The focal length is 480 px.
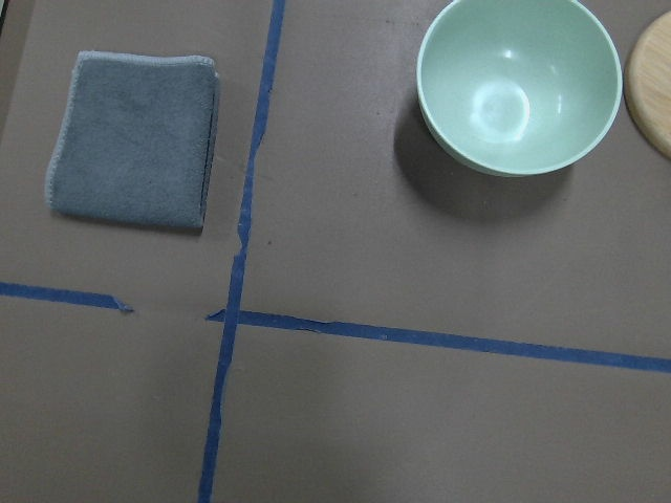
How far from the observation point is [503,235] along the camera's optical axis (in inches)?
14.24

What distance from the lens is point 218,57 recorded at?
1.245 feet

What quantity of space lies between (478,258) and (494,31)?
167mm

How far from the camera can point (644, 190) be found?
0.364 m

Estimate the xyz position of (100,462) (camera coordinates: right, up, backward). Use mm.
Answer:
(-170, -153, -347)

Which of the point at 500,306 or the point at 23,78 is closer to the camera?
the point at 500,306

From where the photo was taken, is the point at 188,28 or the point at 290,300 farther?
the point at 188,28

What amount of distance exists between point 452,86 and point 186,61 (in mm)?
200

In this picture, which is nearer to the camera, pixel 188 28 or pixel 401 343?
pixel 401 343

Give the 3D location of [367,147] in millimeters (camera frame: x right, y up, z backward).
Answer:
(23, 79, -371)

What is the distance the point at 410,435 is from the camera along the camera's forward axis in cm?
34.7

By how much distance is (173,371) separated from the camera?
1.161 feet

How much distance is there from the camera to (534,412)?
0.347 meters

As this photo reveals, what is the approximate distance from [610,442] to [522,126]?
9.36 inches

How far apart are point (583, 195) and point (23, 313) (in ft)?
1.404

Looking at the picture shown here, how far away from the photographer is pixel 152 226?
36.6cm

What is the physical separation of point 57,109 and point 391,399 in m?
0.338

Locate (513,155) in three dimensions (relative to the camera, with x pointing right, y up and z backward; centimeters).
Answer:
(13.0, 6.9, -35.6)

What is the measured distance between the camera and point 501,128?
1.197 feet

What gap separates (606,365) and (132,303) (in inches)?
13.76

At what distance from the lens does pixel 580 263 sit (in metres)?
0.359
